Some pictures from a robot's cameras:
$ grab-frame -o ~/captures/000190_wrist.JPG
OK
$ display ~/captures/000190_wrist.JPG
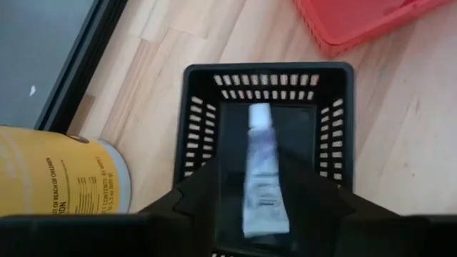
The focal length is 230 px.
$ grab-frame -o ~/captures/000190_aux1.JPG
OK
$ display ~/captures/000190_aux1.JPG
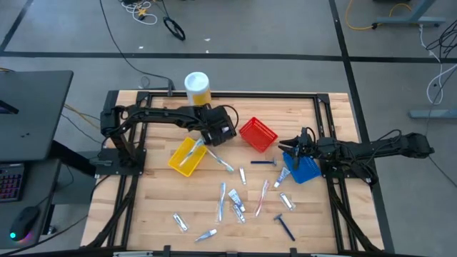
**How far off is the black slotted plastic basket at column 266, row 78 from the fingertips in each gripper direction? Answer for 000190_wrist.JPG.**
right: 0.016m; up: 0.033m; forward: 0.080m

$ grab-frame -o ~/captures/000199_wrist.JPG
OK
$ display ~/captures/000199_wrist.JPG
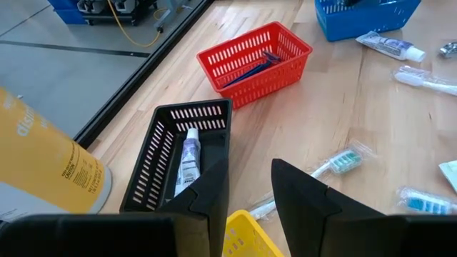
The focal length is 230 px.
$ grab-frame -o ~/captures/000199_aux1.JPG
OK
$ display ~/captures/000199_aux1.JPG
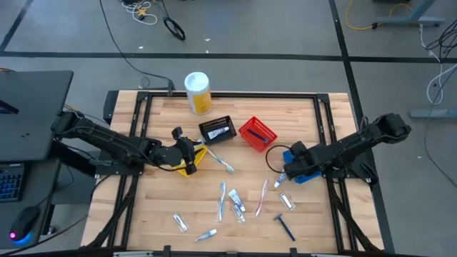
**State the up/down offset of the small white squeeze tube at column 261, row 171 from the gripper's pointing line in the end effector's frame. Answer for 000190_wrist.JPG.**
down: 0.036m

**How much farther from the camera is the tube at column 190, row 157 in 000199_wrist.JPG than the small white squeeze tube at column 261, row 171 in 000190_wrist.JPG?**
0.125m

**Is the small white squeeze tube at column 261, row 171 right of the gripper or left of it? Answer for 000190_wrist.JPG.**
right

